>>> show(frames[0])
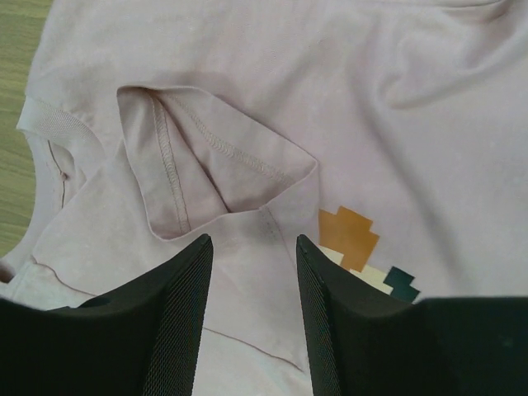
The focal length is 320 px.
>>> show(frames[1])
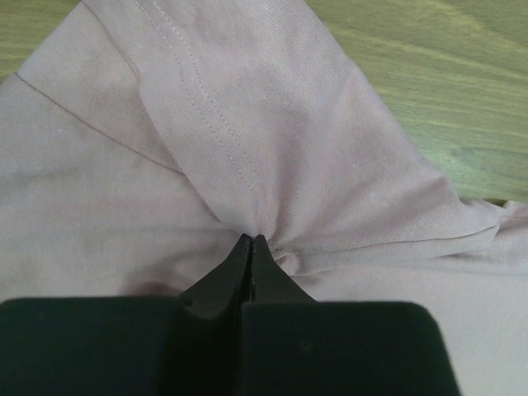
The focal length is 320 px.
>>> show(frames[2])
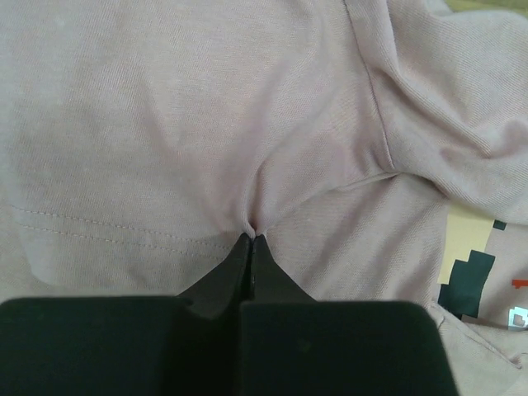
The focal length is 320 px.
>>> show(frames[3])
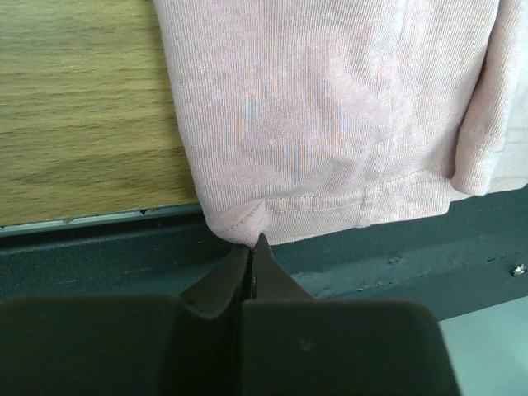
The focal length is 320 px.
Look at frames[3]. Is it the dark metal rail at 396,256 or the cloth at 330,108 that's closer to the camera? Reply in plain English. From the camera's viewpoint, the closer of the dark metal rail at 396,256 and the cloth at 330,108 is the cloth.
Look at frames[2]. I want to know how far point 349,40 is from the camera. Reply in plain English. Seen from the camera, point 349,40 lies at a depth of 0.134 metres.
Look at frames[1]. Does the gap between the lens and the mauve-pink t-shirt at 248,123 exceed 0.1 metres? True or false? True
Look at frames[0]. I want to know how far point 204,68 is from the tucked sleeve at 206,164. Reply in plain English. Point 204,68 and the tucked sleeve at 206,164 are 0.057 metres apart.
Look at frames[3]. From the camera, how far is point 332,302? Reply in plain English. The camera's distance to point 332,302 comes out to 0.033 metres.
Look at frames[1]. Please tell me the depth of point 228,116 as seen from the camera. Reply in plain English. Point 228,116 sits 0.140 metres from the camera.
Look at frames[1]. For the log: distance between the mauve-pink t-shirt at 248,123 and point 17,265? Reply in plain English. The distance from the mauve-pink t-shirt at 248,123 to point 17,265 is 0.123 metres.
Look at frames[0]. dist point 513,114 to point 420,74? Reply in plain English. The distance of point 513,114 from point 420,74 is about 0.050 metres.
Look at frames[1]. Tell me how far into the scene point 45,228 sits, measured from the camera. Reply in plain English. Relative to the camera, point 45,228 sits at a depth of 0.142 metres.
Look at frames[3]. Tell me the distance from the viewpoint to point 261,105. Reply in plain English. From where the picture was taken, point 261,105 is about 0.108 metres away.
